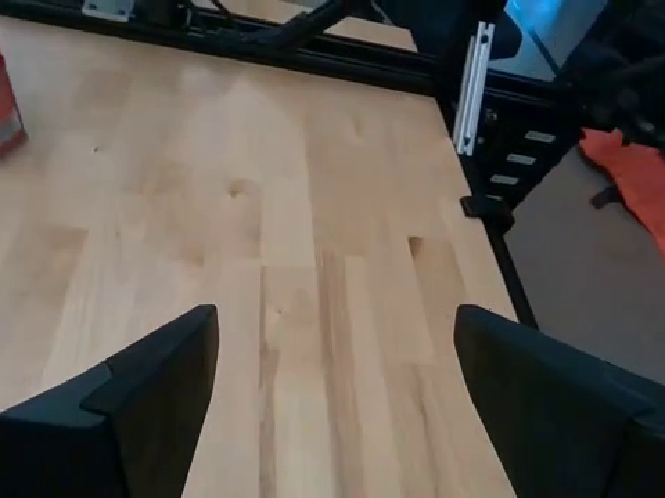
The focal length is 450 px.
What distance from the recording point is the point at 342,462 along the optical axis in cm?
29.2

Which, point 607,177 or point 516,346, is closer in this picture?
point 516,346

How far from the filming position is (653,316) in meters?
1.700

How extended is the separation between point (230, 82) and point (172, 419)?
49.1 cm

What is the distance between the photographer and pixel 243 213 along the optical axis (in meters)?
0.394

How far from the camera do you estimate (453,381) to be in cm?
35.7

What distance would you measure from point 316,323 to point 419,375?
8.8cm

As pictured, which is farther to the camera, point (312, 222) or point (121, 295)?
point (312, 222)

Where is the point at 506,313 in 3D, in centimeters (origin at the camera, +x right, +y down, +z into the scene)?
(15.5, 5.8, 41.6)

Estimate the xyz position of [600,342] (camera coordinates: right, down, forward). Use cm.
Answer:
(87.6, 30.8, 154.3)

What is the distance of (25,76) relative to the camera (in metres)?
0.415

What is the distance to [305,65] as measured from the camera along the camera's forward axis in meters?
0.555

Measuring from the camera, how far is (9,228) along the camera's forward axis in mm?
316

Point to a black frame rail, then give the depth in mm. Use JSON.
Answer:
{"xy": [525, 89], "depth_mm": 650}

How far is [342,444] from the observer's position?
299 mm

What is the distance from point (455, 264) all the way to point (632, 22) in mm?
425

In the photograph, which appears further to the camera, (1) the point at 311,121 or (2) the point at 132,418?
(1) the point at 311,121

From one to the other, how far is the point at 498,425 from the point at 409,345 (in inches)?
10.94
